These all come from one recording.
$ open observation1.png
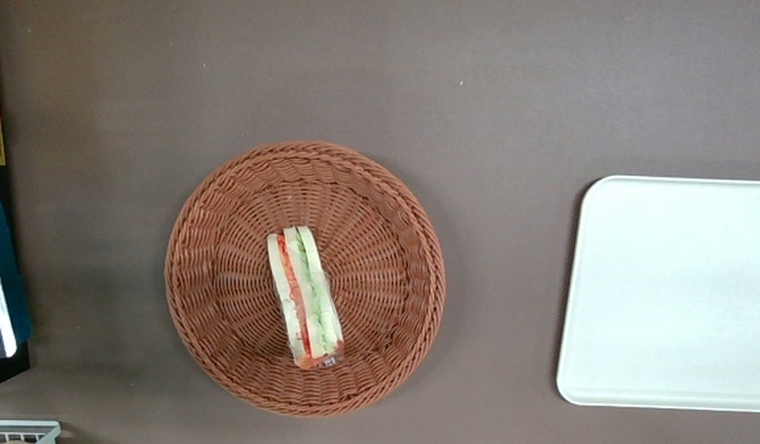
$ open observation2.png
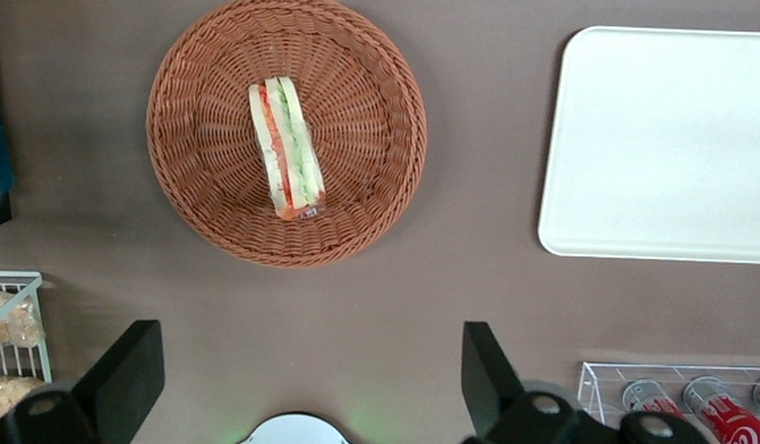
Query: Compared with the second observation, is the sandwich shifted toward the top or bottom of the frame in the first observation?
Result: Bottom.
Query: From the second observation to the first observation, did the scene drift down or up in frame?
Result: Down.
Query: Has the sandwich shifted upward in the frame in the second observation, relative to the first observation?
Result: Yes.
